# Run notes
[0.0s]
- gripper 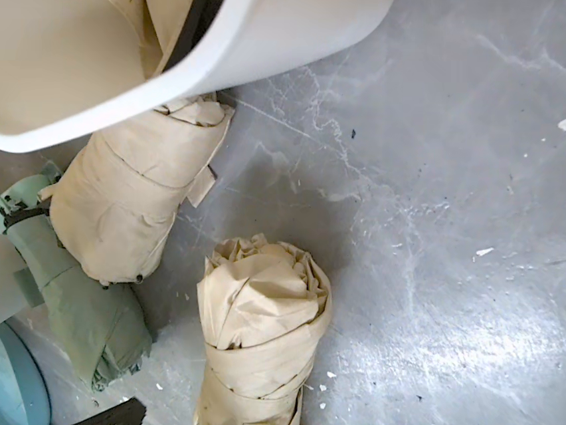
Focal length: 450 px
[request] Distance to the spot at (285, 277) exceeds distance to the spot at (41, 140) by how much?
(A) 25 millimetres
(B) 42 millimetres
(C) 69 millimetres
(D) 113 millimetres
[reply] C
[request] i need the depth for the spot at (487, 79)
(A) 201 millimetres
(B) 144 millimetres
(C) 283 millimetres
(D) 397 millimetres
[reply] A
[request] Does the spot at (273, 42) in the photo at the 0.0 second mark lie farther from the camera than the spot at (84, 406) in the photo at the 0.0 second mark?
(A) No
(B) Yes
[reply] A
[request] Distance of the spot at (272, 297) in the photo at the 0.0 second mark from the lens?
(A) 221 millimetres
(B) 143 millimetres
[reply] A
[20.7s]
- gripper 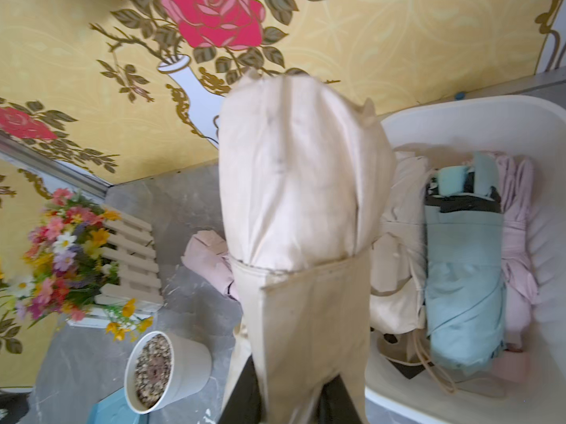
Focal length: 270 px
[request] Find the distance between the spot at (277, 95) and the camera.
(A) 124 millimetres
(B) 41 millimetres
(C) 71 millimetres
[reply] C
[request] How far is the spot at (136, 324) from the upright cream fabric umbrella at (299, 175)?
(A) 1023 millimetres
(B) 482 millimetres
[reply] B
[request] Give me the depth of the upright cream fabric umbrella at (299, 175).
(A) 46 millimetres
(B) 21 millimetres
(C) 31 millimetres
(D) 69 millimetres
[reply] D
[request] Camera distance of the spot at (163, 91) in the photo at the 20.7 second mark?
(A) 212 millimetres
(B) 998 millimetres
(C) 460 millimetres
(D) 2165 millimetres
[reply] C
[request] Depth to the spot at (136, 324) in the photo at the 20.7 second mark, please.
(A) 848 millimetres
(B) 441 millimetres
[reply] B
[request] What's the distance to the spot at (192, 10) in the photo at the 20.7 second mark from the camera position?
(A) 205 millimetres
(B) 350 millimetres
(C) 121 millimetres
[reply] B
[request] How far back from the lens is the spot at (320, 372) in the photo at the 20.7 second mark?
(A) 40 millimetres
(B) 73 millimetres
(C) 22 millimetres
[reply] B
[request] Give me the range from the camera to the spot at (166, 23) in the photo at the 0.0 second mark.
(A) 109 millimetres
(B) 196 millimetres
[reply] B
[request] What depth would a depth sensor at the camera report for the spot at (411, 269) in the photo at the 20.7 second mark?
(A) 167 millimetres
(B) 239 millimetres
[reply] B
